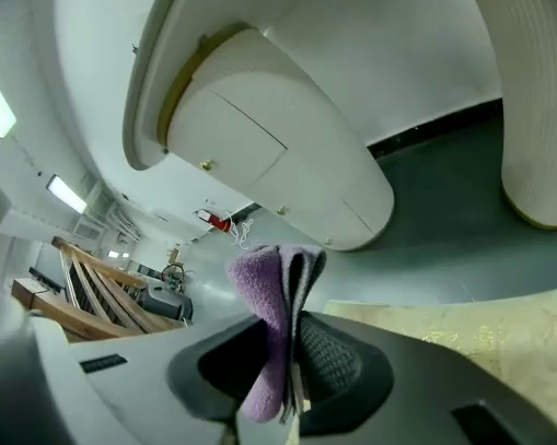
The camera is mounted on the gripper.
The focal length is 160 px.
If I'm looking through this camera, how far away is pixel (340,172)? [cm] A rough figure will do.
39 centimetres
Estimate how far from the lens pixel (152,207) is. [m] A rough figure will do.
2.53 metres
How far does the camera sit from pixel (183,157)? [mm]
347 millimetres
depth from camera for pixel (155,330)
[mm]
1039 millimetres
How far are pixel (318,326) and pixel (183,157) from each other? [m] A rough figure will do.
0.42 metres
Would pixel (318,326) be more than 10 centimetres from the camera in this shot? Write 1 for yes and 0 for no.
0
